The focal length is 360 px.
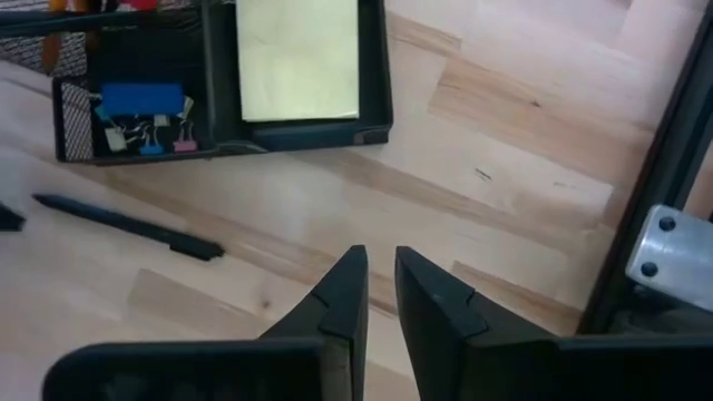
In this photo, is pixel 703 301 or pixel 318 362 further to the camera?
pixel 703 301

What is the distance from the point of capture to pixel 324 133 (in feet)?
0.804

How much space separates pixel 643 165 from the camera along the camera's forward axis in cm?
24.9

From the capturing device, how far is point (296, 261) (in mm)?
256

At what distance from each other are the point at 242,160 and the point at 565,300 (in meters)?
0.247

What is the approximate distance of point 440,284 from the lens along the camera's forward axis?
0.263 feet

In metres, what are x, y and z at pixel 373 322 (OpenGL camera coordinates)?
(0.014, -0.086, -0.254)

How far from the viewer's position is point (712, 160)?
24.7 centimetres

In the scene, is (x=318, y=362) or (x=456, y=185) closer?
(x=318, y=362)

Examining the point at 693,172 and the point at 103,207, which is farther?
the point at 103,207

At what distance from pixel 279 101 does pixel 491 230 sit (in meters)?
0.169

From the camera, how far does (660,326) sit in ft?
0.626

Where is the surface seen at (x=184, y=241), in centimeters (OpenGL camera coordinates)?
(-12.0, -3.0, -25.7)

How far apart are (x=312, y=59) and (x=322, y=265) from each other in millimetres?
139

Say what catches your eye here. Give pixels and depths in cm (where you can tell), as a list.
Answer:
- dark mesh organizer (224, 82)
- dark pen (128, 226): 25.8 cm

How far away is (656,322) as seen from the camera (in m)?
0.195

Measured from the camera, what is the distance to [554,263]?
9.89 inches

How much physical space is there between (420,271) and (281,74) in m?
0.191
